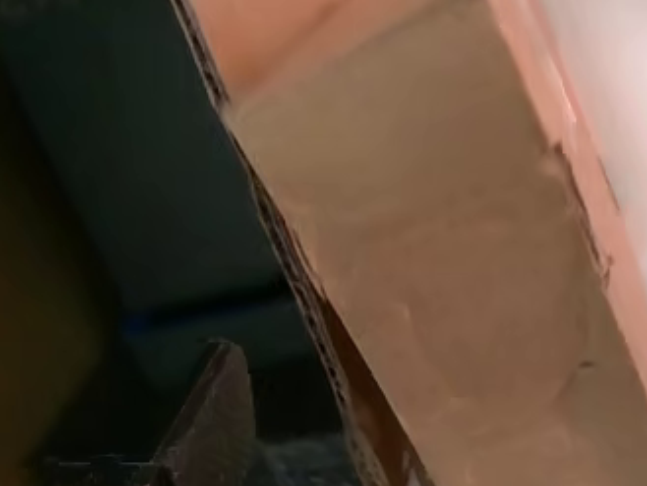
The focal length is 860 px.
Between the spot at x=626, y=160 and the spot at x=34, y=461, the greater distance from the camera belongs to the spot at x=34, y=461.
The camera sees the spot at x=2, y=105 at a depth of 580 mm.
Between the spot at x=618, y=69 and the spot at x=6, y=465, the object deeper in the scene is the spot at x=6, y=465.
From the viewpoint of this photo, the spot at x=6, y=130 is 584 mm away.
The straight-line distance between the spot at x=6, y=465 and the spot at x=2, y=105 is 223 mm.
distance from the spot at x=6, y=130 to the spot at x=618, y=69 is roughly 384 mm
